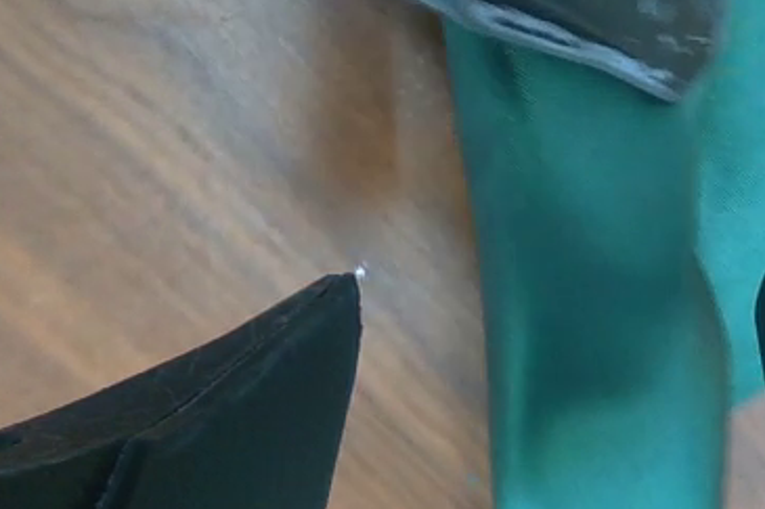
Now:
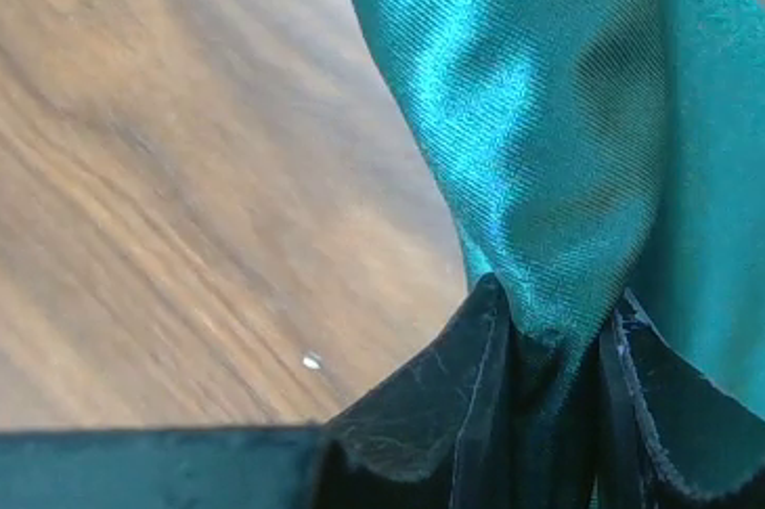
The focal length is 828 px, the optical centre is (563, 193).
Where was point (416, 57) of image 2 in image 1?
moved
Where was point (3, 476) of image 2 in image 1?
on the gripper
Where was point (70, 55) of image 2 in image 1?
out of view
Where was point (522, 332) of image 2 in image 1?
on the gripper
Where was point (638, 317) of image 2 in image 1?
on the gripper
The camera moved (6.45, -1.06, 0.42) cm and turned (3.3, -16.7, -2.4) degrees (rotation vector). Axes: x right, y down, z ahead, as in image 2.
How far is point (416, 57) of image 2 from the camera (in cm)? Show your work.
Same point in image 1: it moved, so can't triangulate
Depth by eye: about 11.9 cm
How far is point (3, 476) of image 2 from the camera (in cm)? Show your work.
Same point in image 1: it moves with the camera, so can't triangulate
Depth by eye: about 3.3 cm
